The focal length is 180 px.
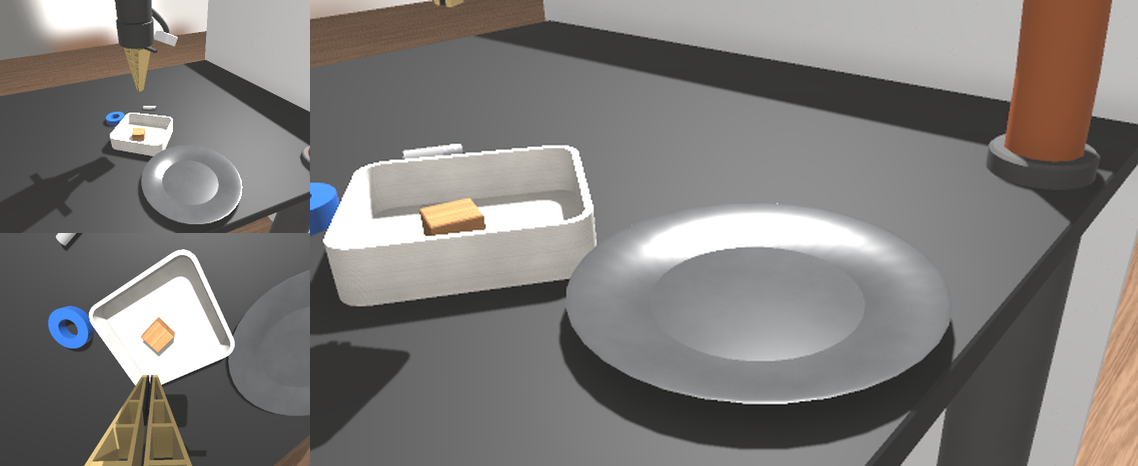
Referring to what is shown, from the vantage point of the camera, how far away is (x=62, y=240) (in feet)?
0.828

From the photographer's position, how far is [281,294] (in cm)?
22.8

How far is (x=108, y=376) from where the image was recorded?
341mm

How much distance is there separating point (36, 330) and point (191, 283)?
277 millimetres

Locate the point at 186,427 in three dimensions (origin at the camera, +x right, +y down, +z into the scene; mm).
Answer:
(64, 158, 358)

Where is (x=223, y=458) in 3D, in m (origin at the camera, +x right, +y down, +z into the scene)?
(0.148, 0.233, 0.374)

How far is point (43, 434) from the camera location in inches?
17.29

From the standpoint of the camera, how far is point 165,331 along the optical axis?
10.22 inches

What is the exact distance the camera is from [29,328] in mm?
330

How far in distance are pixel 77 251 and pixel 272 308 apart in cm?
28.3

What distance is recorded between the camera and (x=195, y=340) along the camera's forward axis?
0.283m

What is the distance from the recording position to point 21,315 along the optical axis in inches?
12.68

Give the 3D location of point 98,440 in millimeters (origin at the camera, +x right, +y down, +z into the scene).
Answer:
(-127, 210, 416)

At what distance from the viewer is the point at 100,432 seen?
0.404 m
